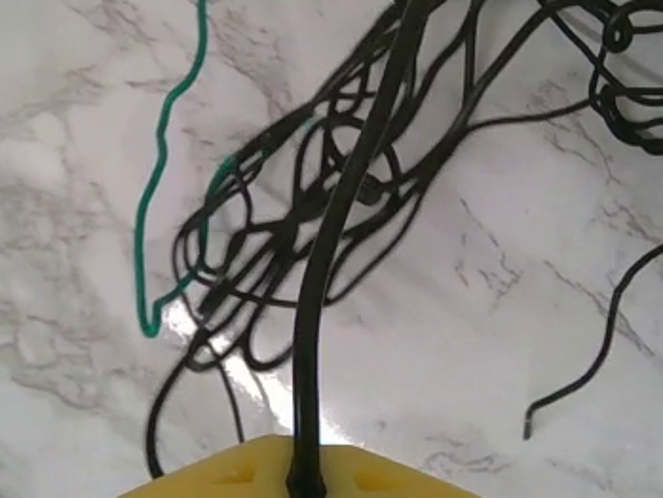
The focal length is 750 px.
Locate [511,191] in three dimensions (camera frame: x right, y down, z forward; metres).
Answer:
(0.048, -0.016, 0.203)

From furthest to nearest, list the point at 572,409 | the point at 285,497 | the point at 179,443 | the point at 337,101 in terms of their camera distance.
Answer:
the point at 179,443 → the point at 337,101 → the point at 572,409 → the point at 285,497

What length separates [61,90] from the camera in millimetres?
260

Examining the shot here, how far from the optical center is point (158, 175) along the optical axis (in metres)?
0.24

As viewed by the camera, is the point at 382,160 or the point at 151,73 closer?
the point at 382,160

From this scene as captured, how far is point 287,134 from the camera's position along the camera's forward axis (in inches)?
8.95

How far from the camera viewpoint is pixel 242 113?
9.18 inches

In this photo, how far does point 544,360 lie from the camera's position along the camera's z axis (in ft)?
0.66

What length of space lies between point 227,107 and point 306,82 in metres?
0.03

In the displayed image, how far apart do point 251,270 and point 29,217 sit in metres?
0.09

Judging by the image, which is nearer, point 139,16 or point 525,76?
point 525,76

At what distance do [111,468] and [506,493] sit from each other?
13.0 centimetres

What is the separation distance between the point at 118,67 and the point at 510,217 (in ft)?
0.46

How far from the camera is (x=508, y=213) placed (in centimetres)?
20.4

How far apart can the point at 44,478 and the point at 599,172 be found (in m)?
0.21

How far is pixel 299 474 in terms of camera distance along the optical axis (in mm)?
81

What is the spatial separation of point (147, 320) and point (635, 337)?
14.8 cm

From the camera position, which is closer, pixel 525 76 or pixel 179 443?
pixel 525 76

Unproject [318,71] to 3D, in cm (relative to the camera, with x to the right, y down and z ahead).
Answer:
(-0.4, -5.4, 22.3)

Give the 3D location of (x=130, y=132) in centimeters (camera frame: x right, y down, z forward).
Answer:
(-6.8, -4.0, 24.9)

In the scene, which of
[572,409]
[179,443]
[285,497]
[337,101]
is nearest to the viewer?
[285,497]

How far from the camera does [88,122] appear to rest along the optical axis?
10.05 inches

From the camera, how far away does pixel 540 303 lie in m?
0.20
